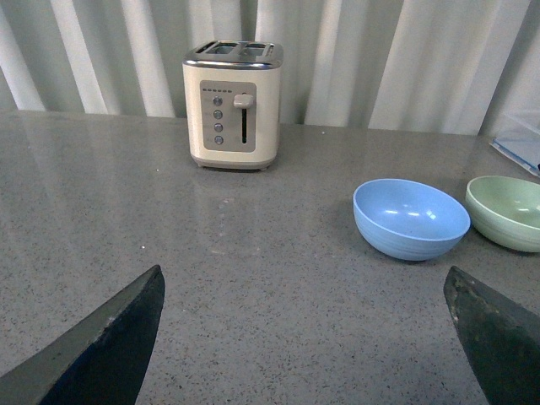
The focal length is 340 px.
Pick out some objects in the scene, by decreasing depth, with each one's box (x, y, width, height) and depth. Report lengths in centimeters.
- white curtain: [0, 0, 540, 135], 71.6 cm
- clear plastic container: [491, 110, 49, 66], 65.1 cm
- cream toaster: [183, 40, 101, 130], 49.0 cm
- light green bowl: [466, 176, 74, 76], 47.8 cm
- blue bowl: [353, 179, 118, 82], 45.0 cm

